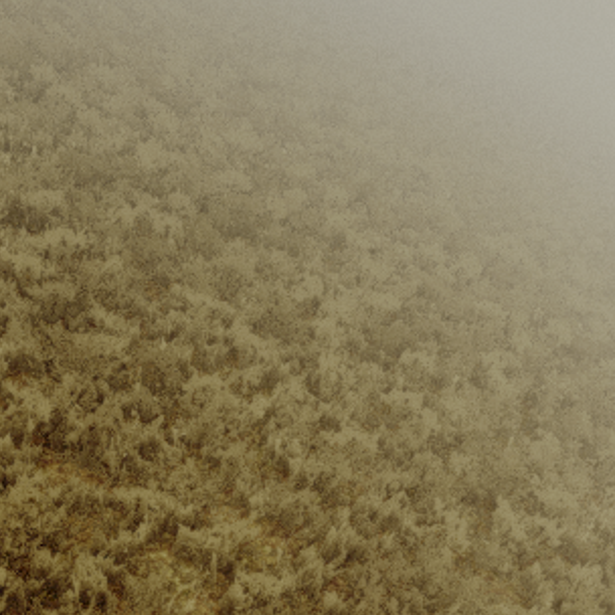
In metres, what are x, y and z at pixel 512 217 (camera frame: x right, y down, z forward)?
(5.15, -2.15, 16.19)

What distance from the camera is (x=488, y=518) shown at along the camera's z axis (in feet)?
22.9

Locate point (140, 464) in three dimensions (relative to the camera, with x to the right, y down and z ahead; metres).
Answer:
(-1.48, 1.44, 5.85)

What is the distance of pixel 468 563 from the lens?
246 inches

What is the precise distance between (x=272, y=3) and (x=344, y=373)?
2515 cm

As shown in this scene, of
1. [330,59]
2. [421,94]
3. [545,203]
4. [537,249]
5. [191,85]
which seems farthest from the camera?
[421,94]

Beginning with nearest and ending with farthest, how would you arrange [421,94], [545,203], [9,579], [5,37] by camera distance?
[9,579] < [5,37] < [545,203] < [421,94]

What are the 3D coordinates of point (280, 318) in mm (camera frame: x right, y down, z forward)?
(-311, 187, 8293)

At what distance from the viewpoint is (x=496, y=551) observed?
6093 millimetres

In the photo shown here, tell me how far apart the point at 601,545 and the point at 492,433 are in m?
1.88

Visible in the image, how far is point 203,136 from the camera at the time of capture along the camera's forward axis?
12946 millimetres

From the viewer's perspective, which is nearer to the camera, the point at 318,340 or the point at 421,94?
the point at 318,340

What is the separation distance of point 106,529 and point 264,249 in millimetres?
5642

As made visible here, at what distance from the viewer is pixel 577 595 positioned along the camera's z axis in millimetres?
5595

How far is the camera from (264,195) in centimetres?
1220

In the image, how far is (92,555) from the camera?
16.1 feet

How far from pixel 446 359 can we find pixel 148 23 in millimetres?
14440

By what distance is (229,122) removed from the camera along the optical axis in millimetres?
14820

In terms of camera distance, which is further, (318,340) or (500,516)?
(318,340)

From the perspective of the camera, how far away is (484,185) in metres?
17.9

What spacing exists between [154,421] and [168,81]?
10292mm

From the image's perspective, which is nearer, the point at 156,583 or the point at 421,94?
the point at 156,583

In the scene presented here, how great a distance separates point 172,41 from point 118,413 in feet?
48.2
